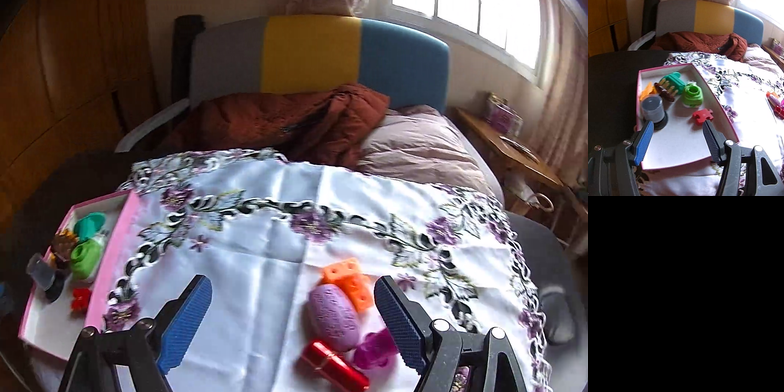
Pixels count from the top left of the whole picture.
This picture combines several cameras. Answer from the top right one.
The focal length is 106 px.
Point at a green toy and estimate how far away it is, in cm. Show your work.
Position in the image: (692, 96)
Endpoints: (681, 95), (702, 95)
Size in pixels = 702 - 681 = 21 px
Physical size ≈ 5.2 cm
Distance = focal length · physical size / size in pixels = 106 · 5.2 / 21 = 26.2 cm
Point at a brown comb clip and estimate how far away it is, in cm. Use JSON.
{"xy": [665, 91], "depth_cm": 23.3}
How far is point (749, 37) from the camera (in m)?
0.768
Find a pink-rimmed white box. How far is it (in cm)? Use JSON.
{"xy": [683, 143], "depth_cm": 19.9}
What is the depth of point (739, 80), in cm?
35.8
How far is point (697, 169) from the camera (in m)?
0.160
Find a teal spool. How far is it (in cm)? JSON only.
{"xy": [675, 81], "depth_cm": 28.4}
